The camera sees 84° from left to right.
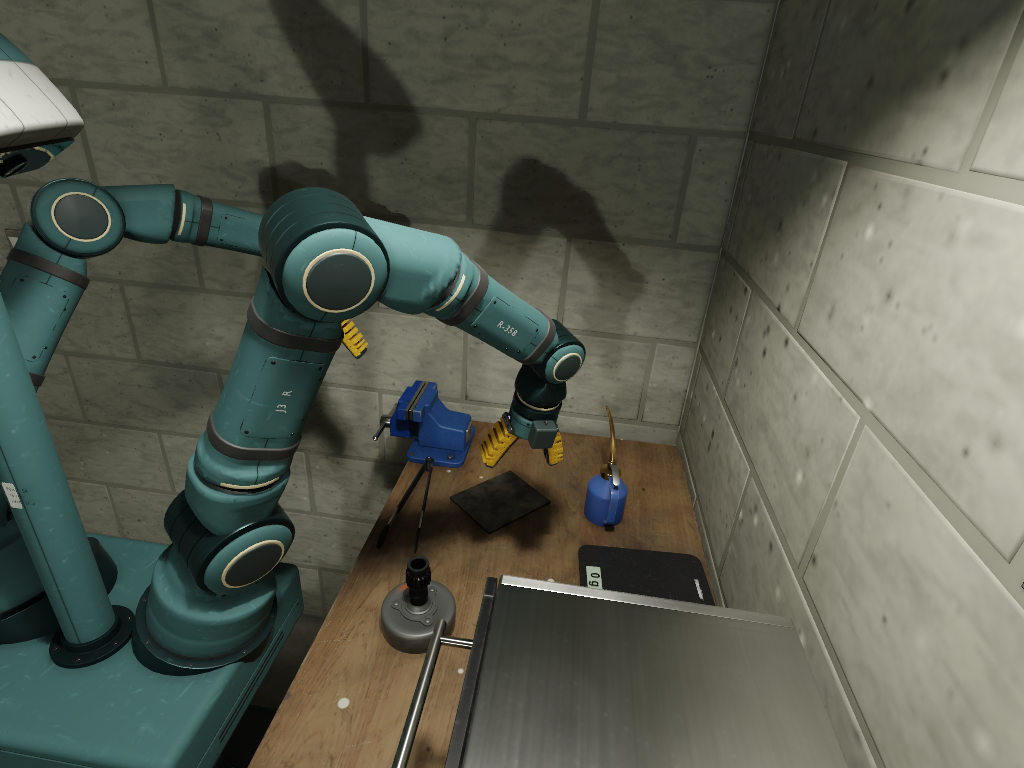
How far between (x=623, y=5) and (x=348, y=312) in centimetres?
90.8

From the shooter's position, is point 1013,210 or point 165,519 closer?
point 1013,210

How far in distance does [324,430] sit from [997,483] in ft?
4.769

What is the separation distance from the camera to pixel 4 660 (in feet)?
2.222

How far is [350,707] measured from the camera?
2.448ft

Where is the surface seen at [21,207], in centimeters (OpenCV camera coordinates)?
(-120.5, -43.4, 138.8)

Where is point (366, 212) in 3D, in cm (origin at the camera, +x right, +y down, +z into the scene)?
(-33.0, -38.9, 128.0)

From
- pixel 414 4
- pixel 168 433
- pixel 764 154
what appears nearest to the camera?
pixel 764 154

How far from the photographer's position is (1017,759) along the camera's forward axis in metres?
0.349

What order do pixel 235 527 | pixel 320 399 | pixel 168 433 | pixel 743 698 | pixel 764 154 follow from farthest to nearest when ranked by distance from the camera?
pixel 168 433
pixel 320 399
pixel 764 154
pixel 235 527
pixel 743 698

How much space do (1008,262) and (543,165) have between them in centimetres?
91.3

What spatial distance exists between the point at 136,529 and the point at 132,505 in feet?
0.331

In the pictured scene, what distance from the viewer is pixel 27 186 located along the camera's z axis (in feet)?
4.464

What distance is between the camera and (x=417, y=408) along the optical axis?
1.209m

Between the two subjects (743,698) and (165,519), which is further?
(165,519)

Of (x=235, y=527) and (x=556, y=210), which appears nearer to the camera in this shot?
(x=235, y=527)

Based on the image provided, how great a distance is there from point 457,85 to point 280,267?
2.810 ft

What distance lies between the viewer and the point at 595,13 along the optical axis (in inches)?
41.69

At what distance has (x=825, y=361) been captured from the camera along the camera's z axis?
668 millimetres

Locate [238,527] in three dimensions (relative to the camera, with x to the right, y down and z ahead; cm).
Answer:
(-29.4, 15.4, 60.8)

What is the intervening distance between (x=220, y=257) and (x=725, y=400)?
1.203 m

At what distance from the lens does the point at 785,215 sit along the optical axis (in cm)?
85.5

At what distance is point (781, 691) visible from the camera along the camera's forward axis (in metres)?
0.522
